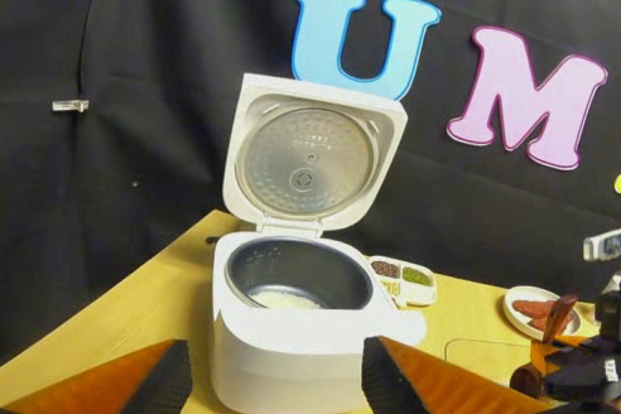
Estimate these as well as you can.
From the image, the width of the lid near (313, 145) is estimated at 23.7 cm.
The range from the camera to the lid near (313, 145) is 57.3 cm.
